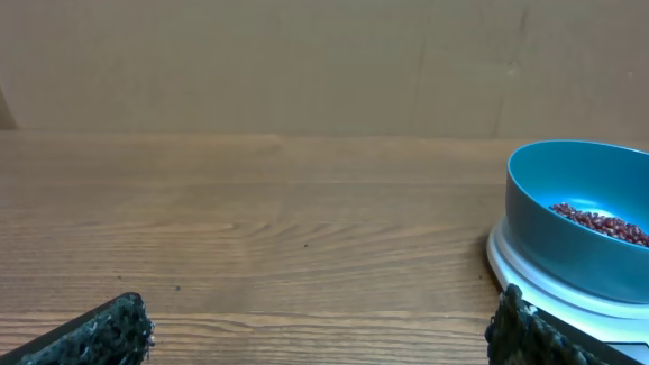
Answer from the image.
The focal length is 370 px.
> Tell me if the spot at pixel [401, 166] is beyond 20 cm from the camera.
yes
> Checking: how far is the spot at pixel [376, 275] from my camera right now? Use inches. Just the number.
13.3
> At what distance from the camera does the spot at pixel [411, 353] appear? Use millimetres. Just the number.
269
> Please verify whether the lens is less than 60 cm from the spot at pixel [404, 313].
yes
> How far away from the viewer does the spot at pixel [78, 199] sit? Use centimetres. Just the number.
44.1
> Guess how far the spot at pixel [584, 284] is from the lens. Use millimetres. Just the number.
260
